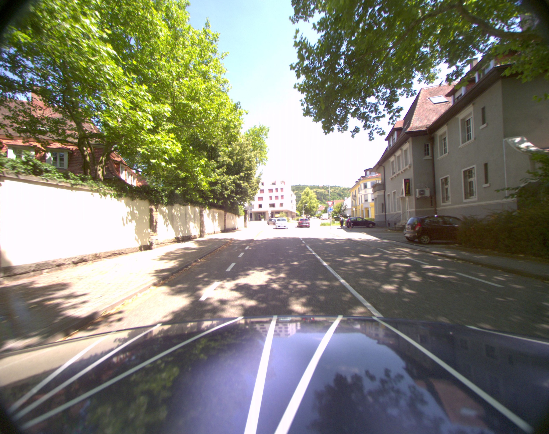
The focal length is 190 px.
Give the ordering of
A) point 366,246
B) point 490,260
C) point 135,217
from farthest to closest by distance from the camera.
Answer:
point 366,246, point 135,217, point 490,260

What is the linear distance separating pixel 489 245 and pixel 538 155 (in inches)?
236

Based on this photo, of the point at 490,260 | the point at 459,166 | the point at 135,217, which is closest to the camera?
the point at 490,260

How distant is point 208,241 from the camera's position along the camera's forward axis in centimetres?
1311

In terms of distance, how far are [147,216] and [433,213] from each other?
67.4 feet

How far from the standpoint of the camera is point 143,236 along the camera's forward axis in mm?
9045

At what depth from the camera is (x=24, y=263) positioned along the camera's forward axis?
4.91 meters

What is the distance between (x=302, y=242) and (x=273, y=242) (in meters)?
2.01

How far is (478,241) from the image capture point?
287 inches

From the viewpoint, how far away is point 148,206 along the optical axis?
9.36m

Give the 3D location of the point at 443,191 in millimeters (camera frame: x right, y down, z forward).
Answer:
(13267, -2152, 15221)

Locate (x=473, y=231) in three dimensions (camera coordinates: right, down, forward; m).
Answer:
(7.51, 0.47, 7.30)

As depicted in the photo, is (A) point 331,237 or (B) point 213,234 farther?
(B) point 213,234

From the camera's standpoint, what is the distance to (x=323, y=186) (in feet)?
81.7

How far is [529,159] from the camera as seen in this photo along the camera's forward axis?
867cm

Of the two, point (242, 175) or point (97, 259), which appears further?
point (242, 175)

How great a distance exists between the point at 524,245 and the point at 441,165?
11971mm

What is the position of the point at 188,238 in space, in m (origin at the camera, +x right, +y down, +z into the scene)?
(-5.83, 1.28, 12.95)

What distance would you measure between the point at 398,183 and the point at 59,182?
954 inches

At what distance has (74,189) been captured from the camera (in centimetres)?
610

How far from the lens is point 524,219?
6022mm

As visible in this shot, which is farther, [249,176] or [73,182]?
[249,176]

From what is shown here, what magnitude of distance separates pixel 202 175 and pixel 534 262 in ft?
45.4
